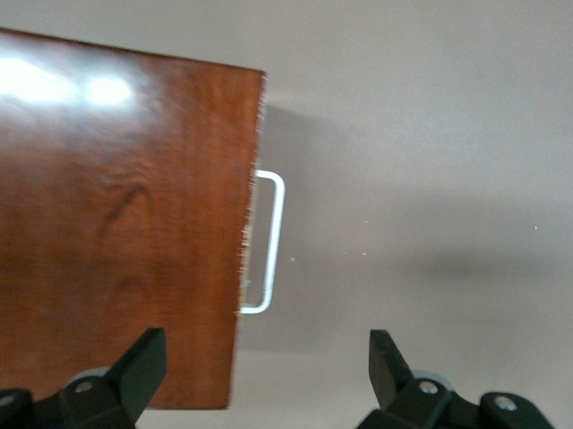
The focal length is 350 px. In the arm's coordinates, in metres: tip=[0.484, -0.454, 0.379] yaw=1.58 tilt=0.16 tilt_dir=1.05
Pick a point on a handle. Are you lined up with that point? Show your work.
Handle: at (265, 303)
Where the gripper would land: (249, 218)
Offset right in the image ~ 0.021 m
Offset up in the image ~ -0.145 m
Image right, in the arm's axes = (cos(yaw), sin(yaw)) = (cos(1.58), sin(1.58)) = (-0.009, 1.000)
Image up, in the arm's axes = (-sin(yaw), cos(yaw)) = (-1.000, -0.009)
Move = offset right * image right + offset up * image up = 0.021 * (-0.009, 1.000) + (-0.145) * (-1.000, -0.009) = (0.145, 0.022) m
Goal = tip + move = (0.484, -0.454) + (0.145, 0.022) = (0.629, -0.432) m
Length of the move = sqrt(0.145**2 + 0.022**2) = 0.147 m
Lined up (within 0.02 m)? 0.147 >= 0.02, so no
